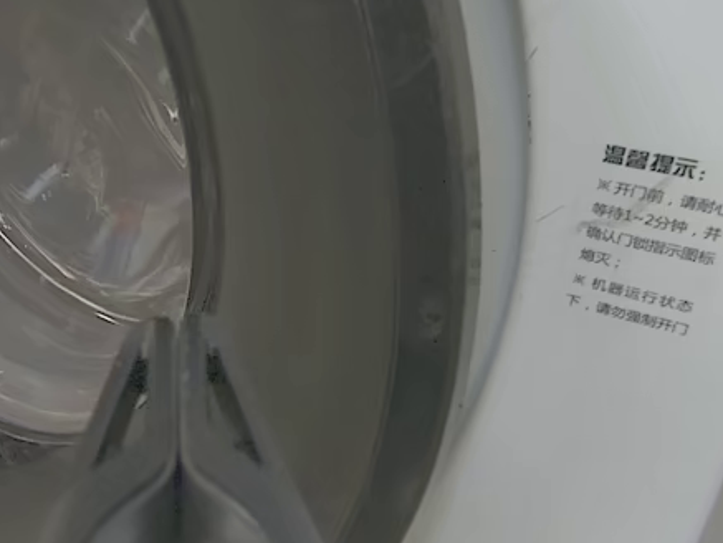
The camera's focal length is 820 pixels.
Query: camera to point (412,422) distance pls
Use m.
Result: ~0.190m.
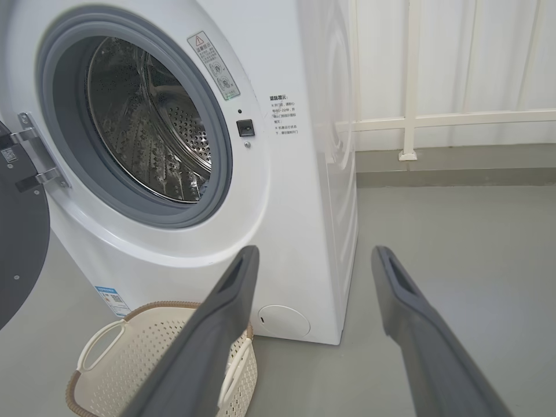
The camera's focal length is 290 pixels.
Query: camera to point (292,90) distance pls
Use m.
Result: ~0.304m.
